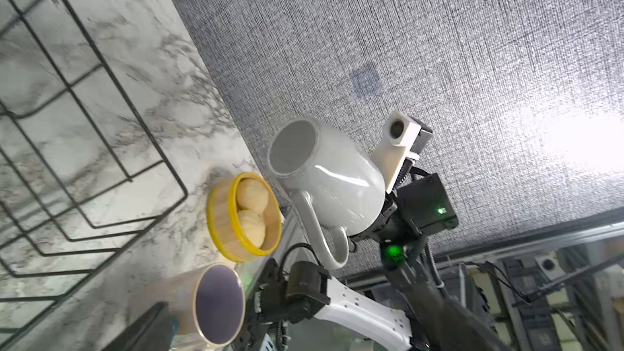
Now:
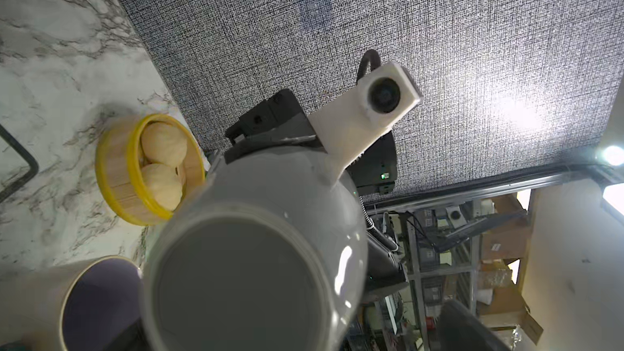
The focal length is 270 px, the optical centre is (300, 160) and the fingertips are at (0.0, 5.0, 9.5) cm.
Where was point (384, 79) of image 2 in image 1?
[395, 118]
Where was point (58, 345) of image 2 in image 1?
[193, 323]
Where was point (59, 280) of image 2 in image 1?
[191, 275]
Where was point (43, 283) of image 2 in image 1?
[181, 278]
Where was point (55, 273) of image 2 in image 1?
[187, 274]
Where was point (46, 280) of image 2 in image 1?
[182, 279]
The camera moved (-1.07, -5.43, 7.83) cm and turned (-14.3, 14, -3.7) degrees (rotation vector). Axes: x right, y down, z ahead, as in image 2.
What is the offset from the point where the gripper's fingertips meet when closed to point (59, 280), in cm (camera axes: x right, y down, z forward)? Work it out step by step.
Same point in image 1: (191, 275)
Lens distortion: small
Without the rotation = (191, 275) rotated by (14.3, -14, 3.7) degrees = (110, 202)
Disparity in y = 202 - 280 = -78 px
Pixels from centre = 202 - 160 = 42 px
Depth = (focal length * move down - pixels from centre * move ahead) / disparity = (270 * (-5.43) - 42 * 7.83) / (-78) = (-1466.1 - 328.86) / (-78) = -1794.96 / (-78) = 23.0 cm
Right of the camera: about -20.6 cm
Down from the camera: about 9.6 cm
From the fingertips = (right, down, depth) - fingertips = (-20.6, 9.6, 23.0) - (0.0, 5.0, 9.5) = (-20.6, 4.6, 13.5) cm
Between the fingers? no
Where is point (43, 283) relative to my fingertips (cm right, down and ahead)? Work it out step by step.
Same point in image 1: (181, 278)
Lens distortion: small
Without the rotation = (181, 278) rotated by (14.3, -14, 3.7) degrees = (98, 205)
Disparity in y = 205 - 283 = -78 px
Pixels from centre = 205 - 160 = 45 px
Depth = (focal length * move down - pixels from centre * move ahead) / disparity = (270 * (-5.43) - 45 * 7.83) / (-78) = (-1466.1 - 352.35) / (-78) = -1818.45 / (-78) = 23.3 cm
Right of the camera: about -22.3 cm
Down from the camera: about 9.9 cm
From the fingertips = (right, down, depth) - fingertips = (-22.3, 9.9, 23.3) - (0.0, 5.0, 9.5) = (-22.3, 4.9, 13.8) cm
Between the fingers? no
